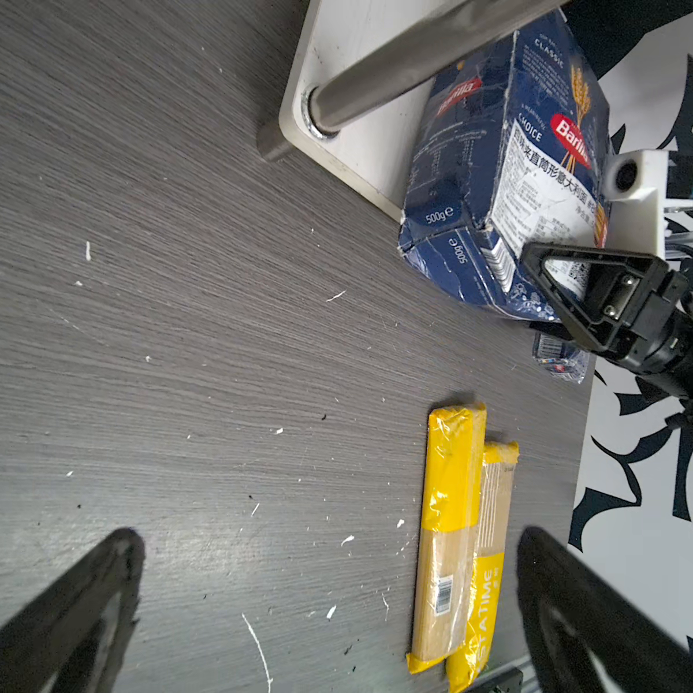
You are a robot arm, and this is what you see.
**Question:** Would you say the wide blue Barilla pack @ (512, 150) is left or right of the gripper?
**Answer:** Right

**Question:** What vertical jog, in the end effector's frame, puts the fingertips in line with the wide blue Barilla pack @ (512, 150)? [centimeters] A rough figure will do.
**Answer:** Up: 7 cm

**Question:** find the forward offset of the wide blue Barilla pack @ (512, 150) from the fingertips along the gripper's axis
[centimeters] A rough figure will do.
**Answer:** 19 cm

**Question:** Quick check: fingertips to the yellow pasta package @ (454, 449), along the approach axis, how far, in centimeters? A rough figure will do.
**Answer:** 26 cm

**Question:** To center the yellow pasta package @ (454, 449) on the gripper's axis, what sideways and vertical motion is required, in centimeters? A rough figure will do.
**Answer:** Right: 15 cm; down: 21 cm

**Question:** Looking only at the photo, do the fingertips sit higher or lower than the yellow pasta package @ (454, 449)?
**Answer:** Lower

